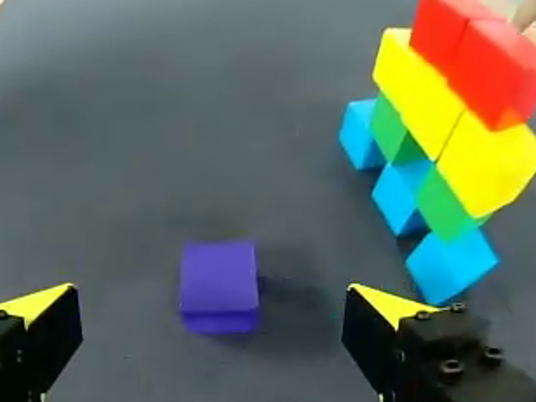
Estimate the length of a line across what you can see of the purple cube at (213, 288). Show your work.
Actual size ≈ 3.1 cm
Endpoints: (178, 288), (258, 288)
Size in pixels = 258 − 178 = 80 px
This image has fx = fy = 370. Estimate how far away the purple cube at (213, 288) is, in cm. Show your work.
Depth = focal length × actual size ÷ size in pixels = 370 × 3.1 ÷ 80 = 14.3 cm
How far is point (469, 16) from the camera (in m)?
0.108
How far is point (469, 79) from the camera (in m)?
0.113
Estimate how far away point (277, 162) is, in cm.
21.8
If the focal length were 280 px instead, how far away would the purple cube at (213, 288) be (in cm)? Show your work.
Depth = focal length × actual size ÷ size in pixels = 280 × 3.1 ÷ 80 = 10.8 cm
